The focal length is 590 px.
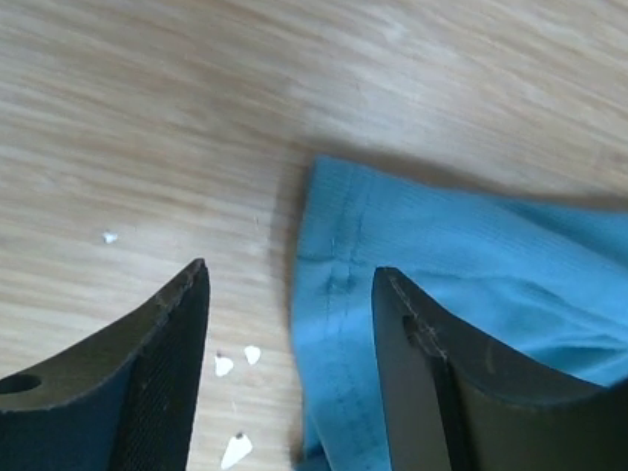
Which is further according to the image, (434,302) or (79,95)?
(79,95)

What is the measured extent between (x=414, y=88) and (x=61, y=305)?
120 millimetres

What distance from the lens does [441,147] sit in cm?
17.4

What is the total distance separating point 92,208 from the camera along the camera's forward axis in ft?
0.519

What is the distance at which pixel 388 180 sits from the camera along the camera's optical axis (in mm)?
166

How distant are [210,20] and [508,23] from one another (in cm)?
8.2

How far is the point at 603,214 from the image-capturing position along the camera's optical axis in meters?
0.194

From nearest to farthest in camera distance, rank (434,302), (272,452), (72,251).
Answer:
(434,302), (72,251), (272,452)

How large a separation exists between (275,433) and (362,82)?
131 millimetres

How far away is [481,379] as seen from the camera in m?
0.077

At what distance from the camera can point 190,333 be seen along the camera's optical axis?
121 mm

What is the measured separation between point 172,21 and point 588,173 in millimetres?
140

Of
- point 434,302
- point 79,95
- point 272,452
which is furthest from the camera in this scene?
point 272,452

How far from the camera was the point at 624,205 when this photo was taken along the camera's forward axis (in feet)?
0.666

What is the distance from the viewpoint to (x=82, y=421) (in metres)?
0.061

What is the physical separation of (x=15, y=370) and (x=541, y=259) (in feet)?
0.539

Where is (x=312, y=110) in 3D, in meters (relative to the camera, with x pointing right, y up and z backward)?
(0.000, 0.034, -0.159)

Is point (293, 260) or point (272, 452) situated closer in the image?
point (293, 260)

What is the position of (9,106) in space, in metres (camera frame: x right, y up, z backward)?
(-0.075, 0.032, -0.140)

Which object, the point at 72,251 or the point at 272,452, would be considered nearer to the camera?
the point at 72,251

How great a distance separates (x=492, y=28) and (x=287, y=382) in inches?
5.20

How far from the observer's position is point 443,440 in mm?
80

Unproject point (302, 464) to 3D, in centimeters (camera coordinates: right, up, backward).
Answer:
(-0.5, -8.7, -22.6)
